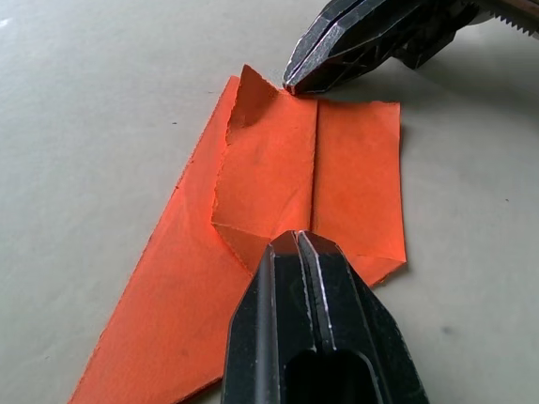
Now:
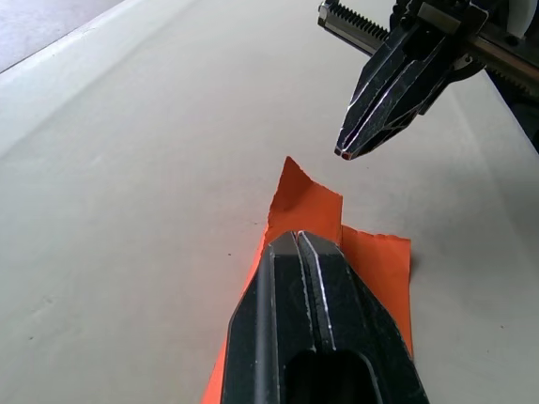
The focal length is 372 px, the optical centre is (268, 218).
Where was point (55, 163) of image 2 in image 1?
out of view
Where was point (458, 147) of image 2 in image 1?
hidden
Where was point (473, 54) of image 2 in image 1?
moved
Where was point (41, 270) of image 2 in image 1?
out of view
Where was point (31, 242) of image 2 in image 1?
out of view
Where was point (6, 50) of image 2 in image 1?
out of view
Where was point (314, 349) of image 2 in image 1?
on the gripper
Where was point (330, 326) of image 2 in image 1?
on the gripper
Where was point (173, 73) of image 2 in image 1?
out of view
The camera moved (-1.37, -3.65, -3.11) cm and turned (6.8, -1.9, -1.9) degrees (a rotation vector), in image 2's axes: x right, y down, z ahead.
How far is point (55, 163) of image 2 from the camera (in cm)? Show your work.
Match in image 1: out of view, so can't triangulate
Depth by eye: about 18.0 cm
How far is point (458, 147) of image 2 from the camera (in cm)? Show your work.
Match in image 1: hidden, so can't triangulate
Depth by eye: about 26.4 cm
